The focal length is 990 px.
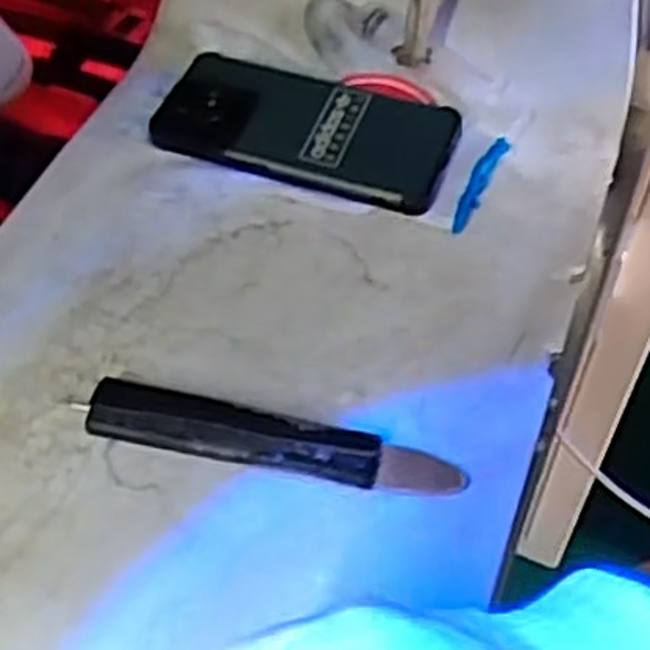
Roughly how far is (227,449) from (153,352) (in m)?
0.07

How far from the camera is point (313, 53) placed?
594mm

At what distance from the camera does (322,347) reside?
0.48 meters

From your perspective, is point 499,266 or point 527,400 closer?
point 527,400

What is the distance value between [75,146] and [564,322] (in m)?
0.29

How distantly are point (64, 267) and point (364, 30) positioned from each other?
225 millimetres

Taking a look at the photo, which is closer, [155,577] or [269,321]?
[155,577]

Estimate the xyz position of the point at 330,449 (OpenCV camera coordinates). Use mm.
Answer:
(2, 54, 435)

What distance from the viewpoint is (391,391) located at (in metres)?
0.47

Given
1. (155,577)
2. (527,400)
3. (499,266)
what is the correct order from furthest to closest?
(499,266) > (527,400) > (155,577)

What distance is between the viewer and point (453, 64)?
566 millimetres

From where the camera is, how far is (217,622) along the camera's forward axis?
1.322 ft

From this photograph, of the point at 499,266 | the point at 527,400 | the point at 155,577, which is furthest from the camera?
the point at 499,266

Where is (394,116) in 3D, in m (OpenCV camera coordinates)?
(0.040, -0.119, 0.562)

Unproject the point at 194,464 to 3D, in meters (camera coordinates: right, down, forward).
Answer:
(-0.058, 0.061, 0.441)

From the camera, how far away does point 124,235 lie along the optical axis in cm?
52.4

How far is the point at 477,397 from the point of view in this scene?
469 mm

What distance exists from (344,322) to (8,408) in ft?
0.54

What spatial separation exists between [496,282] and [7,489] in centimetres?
25.7

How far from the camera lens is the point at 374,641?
0.29 meters

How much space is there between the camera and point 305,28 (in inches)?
23.74

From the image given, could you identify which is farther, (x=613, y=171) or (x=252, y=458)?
(x=613, y=171)

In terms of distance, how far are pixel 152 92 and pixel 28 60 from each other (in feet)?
0.38
